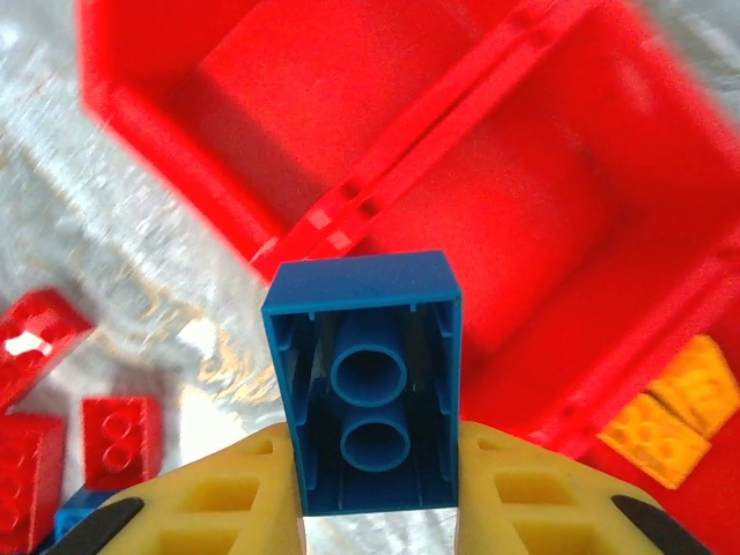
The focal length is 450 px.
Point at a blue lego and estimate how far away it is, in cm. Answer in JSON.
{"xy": [365, 328], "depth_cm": 8.2}
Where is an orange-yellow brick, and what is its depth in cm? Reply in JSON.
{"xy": [645, 434], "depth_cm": 23.5}
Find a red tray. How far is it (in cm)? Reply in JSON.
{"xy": [533, 139], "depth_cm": 24.3}
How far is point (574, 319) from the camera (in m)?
0.21
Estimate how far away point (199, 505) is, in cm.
7.0
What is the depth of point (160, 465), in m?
0.24
